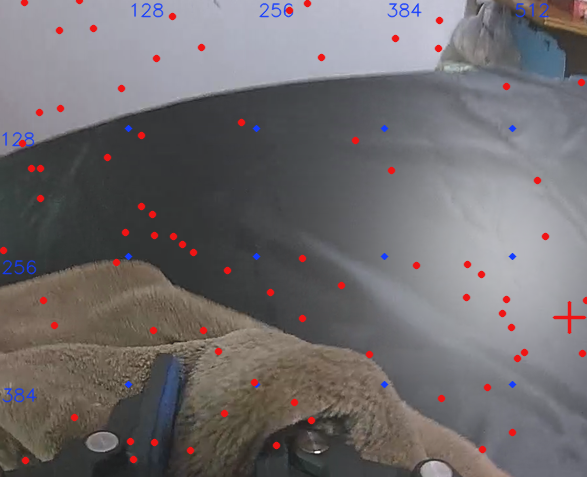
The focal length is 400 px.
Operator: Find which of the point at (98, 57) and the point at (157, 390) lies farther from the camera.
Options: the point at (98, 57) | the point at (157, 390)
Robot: the point at (98, 57)
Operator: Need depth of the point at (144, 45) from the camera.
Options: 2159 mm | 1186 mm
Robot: 1186 mm
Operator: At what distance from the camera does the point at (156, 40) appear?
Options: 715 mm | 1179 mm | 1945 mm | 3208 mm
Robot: 1179 mm
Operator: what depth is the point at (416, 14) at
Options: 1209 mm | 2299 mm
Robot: 1209 mm
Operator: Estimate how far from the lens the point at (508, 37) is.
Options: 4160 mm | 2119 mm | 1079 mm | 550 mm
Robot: 1079 mm
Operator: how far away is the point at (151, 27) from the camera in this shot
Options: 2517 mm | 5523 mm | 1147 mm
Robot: 1147 mm
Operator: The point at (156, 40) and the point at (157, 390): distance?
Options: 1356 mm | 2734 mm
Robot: 1356 mm
